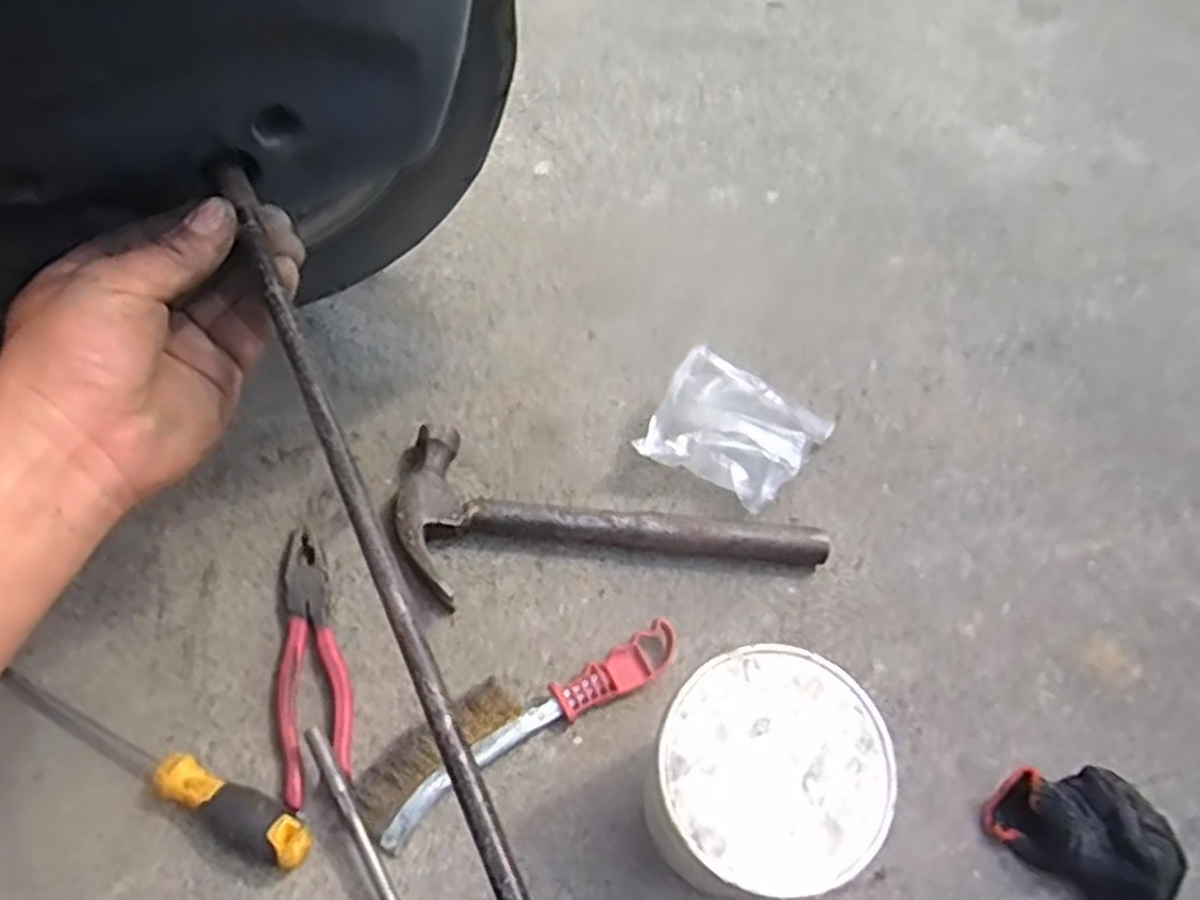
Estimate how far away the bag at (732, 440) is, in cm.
67.6
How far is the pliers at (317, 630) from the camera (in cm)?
58.5
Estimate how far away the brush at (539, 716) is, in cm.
56.5
